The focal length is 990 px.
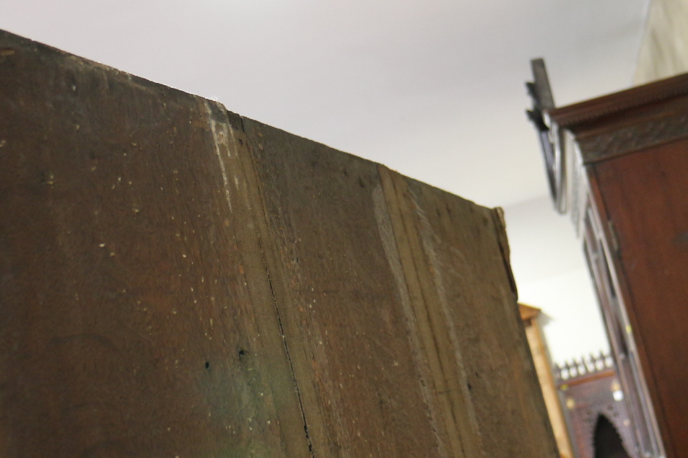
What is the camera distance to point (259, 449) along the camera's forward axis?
749 millimetres

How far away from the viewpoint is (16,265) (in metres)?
0.57

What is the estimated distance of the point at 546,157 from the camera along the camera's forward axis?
3426mm

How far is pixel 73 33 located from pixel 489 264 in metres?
1.40

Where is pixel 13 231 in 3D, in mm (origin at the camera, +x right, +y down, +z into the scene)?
(-196, 2, 572)

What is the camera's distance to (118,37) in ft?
8.25

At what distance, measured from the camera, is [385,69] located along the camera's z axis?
3196 millimetres

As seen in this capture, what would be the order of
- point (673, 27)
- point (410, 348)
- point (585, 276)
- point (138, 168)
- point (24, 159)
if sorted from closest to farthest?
point (24, 159)
point (138, 168)
point (410, 348)
point (673, 27)
point (585, 276)

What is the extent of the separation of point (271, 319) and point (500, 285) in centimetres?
78

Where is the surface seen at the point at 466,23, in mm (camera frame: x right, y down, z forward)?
(359, -610, 2982)

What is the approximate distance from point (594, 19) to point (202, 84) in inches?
48.9

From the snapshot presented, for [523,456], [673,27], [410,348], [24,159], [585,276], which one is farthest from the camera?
[585,276]

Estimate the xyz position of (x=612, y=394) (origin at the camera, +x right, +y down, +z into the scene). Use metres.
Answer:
(1.27, 0.79, 4.96)

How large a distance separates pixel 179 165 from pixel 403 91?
274 cm

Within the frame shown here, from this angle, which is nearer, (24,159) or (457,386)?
(24,159)

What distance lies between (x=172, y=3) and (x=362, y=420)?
169cm

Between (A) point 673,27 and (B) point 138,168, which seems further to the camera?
(A) point 673,27

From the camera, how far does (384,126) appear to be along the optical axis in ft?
12.5

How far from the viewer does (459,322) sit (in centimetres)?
128

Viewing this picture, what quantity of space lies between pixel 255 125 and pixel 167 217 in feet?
0.62

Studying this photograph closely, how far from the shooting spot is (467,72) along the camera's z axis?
11.2 feet

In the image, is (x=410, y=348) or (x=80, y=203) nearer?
(x=80, y=203)

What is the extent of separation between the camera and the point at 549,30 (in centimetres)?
320
